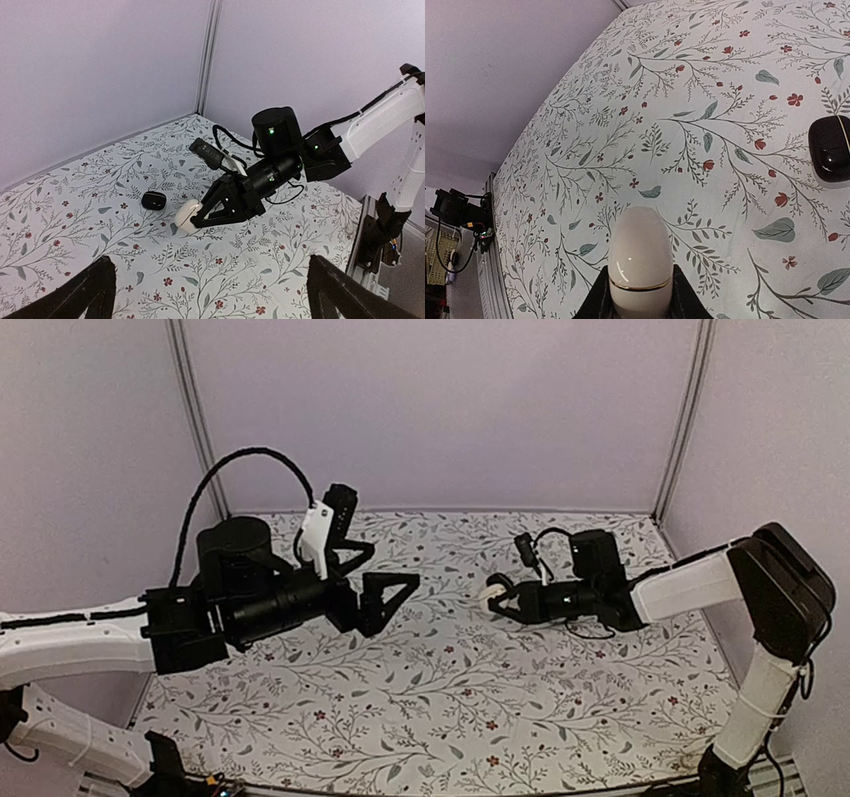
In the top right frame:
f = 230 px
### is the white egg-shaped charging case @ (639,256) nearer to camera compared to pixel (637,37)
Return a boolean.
True

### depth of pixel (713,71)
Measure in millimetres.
260

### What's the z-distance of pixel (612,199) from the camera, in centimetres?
26

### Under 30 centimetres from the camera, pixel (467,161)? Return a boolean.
False

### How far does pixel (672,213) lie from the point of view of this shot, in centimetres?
21

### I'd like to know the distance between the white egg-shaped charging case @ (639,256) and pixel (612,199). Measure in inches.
8

